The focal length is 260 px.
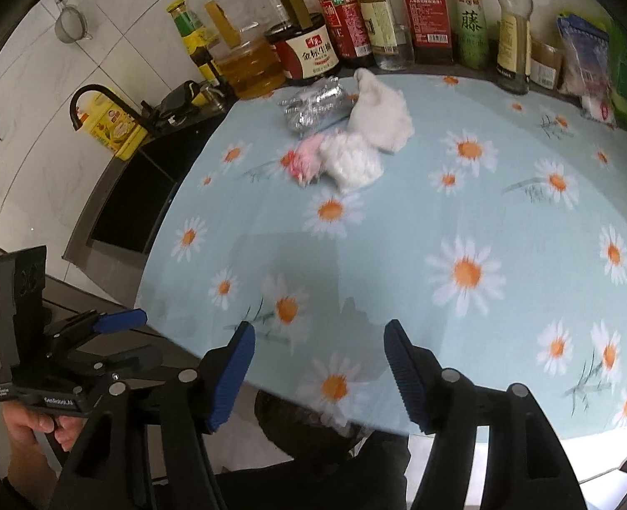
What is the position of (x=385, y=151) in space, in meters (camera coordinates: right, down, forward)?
(0.075, -0.109, 0.245)

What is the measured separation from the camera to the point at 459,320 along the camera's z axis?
160mm

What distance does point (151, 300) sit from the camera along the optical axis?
0.925ft

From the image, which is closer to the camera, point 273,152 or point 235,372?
point 235,372

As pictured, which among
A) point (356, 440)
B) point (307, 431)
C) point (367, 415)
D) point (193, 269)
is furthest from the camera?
point (307, 431)

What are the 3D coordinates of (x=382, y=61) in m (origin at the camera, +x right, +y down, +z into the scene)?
(0.105, -0.300, 0.300)

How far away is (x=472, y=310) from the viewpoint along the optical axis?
0.521 ft

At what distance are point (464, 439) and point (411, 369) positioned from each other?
3.7 centimetres

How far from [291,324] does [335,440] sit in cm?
46.9

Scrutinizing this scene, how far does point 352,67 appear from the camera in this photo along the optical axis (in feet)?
1.118

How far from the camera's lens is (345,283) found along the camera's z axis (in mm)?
204

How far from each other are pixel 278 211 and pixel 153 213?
2.037 feet

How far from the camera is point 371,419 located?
0.153m

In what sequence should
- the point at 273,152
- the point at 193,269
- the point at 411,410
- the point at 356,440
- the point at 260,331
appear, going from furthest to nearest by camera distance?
the point at 356,440, the point at 273,152, the point at 193,269, the point at 260,331, the point at 411,410

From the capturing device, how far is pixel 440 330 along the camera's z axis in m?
0.163

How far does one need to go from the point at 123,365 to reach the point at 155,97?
777mm

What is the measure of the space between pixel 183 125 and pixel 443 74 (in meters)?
0.547

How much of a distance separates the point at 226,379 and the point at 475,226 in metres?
0.207

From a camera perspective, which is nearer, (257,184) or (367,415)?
(367,415)

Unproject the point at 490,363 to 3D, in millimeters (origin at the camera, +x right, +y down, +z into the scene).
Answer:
(127, 77, 138)

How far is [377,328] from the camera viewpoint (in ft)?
0.592

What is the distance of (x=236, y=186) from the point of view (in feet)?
0.995

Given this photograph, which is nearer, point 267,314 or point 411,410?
point 411,410
